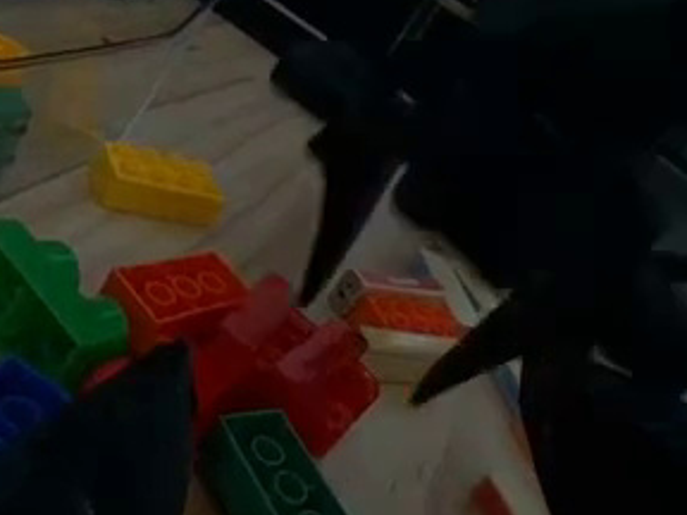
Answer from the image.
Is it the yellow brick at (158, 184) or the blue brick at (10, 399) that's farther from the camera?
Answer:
That's the yellow brick.
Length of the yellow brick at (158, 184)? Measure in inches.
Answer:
It's about 2.8 inches long.
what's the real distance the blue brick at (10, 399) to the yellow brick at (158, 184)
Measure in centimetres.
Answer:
Roughly 17.9 centimetres.
